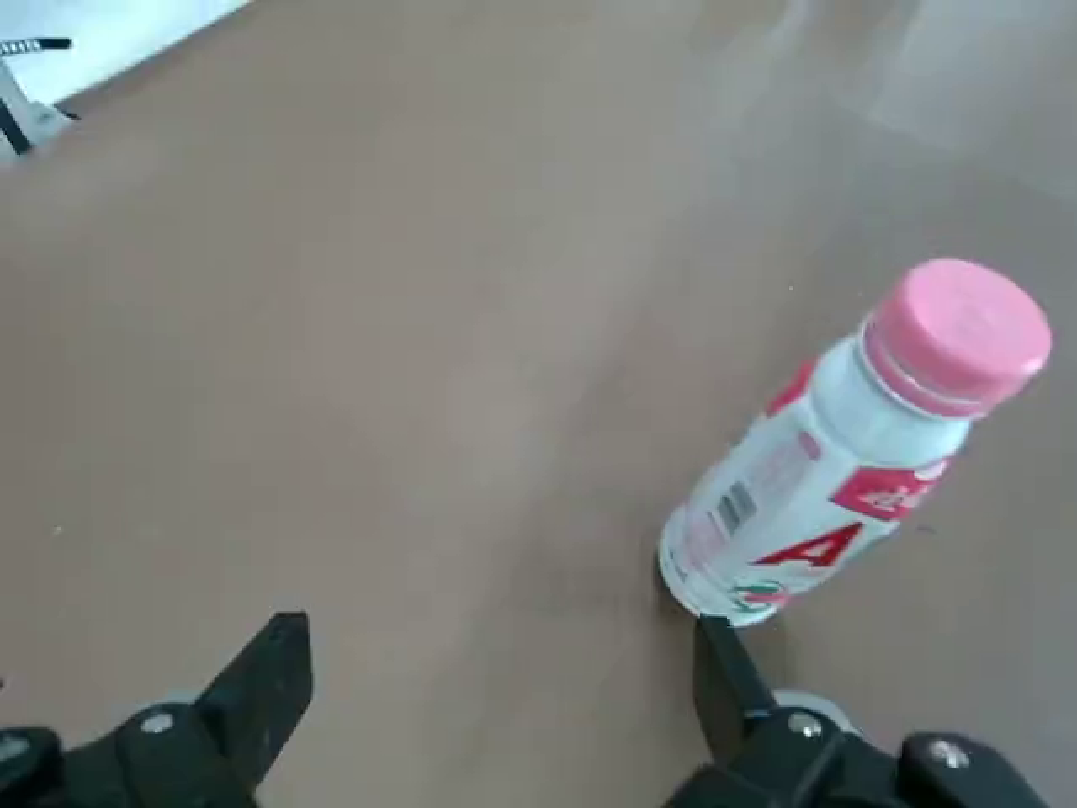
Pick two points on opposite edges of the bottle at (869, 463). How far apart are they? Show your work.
Physical span: about 5.4 cm
Endpoints: (785, 387), (917, 506)
Apparent span = sqrt((917 - 785)^2 + (506 - 387)^2) = 178 px
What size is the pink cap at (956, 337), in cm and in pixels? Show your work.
Physical span: about 4.3 cm
Endpoints: (900, 394), (1012, 282)
Apparent span = sqrt((1012 - 900)^2 + (394 - 282)^2) = 158 px
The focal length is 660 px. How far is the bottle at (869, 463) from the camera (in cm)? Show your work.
Distance = focal length * physical span / apparent span = 660 * 5.4 / 178 = 20.0 cm
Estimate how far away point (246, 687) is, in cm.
11.0
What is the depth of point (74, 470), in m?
0.326
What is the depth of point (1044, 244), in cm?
50.5
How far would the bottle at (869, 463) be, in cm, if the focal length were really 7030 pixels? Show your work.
Distance = focal length * physical span / apparent span = 7030 * 5.4 / 178 = 213.3 cm
